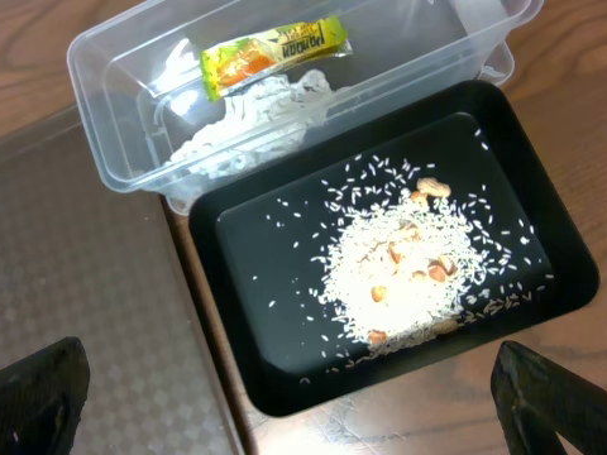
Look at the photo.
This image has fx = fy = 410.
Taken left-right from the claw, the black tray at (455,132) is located 0.146 meters right.
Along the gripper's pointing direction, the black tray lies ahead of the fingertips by 0.285 meters.
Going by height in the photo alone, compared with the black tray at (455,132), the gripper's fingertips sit lower.
